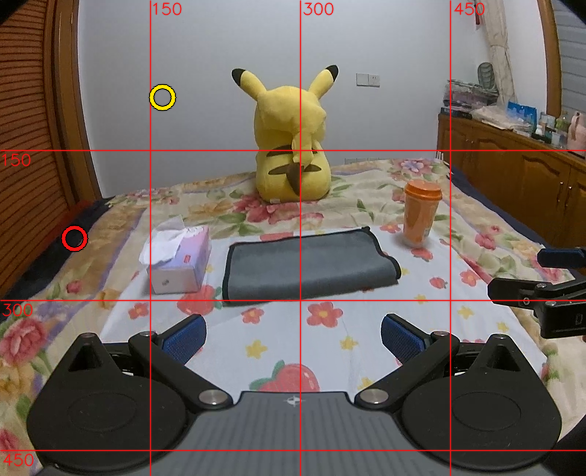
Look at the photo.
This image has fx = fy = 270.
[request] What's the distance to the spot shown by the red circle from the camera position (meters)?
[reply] 0.596 metres.
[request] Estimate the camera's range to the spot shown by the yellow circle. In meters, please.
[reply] 1.385 metres.
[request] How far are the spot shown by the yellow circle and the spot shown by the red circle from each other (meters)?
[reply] 1.258 metres.
